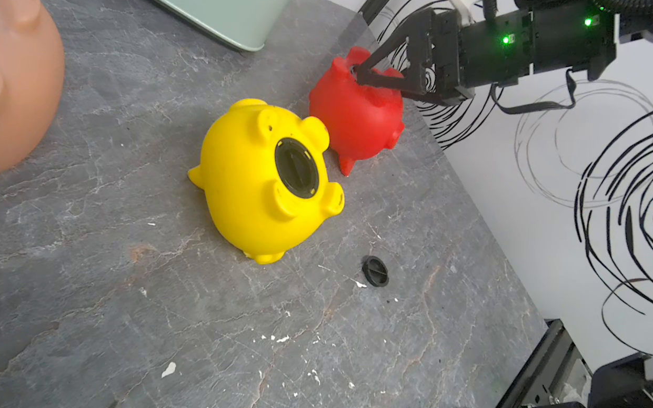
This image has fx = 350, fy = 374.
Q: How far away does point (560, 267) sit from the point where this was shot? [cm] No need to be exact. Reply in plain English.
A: Point (560, 267) has a depth from the camera of 69 cm.
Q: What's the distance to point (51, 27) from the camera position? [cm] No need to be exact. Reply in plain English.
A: Along the camera's viewing axis, point (51, 27) is 19 cm out.
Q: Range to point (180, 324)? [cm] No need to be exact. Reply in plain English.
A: Point (180, 324) has a depth from the camera of 24 cm.
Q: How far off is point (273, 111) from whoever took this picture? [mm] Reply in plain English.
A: Point (273, 111) is at a depth of 269 mm.
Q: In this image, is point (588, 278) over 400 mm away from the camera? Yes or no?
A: Yes
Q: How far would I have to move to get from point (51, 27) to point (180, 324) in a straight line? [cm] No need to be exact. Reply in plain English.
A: Between point (51, 27) and point (180, 324), the distance is 19 cm.
